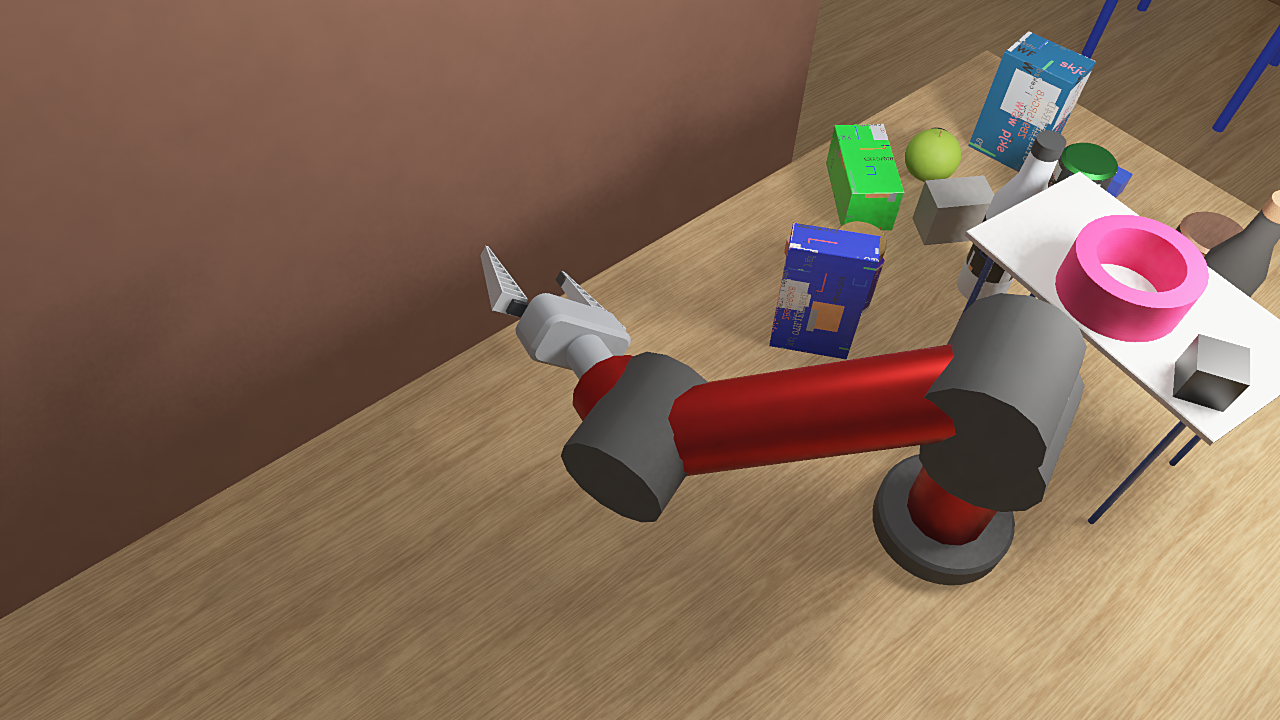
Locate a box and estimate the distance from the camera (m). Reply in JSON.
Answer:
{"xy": [864, 175], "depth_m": 1.119}

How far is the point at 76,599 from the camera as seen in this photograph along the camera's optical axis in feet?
2.824

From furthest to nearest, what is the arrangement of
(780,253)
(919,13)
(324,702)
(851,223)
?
(919,13), (780,253), (851,223), (324,702)

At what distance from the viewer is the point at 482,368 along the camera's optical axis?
102.4 cm

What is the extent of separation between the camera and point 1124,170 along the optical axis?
1.180 metres

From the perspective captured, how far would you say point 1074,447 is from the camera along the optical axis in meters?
0.964

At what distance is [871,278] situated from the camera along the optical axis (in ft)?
3.007

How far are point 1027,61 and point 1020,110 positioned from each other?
68 millimetres

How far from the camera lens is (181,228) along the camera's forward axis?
43.47 inches

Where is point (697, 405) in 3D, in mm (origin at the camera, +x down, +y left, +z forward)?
(38, -48, 739)

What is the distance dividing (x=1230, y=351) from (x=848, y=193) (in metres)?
0.494

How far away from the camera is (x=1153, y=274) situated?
2.668ft

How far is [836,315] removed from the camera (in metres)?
0.974

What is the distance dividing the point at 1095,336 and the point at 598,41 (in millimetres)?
866

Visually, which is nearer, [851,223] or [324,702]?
[324,702]

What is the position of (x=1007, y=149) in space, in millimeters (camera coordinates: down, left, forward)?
(-289, -505, 1212)

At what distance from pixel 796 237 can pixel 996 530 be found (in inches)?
13.89

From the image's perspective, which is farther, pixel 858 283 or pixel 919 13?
pixel 919 13
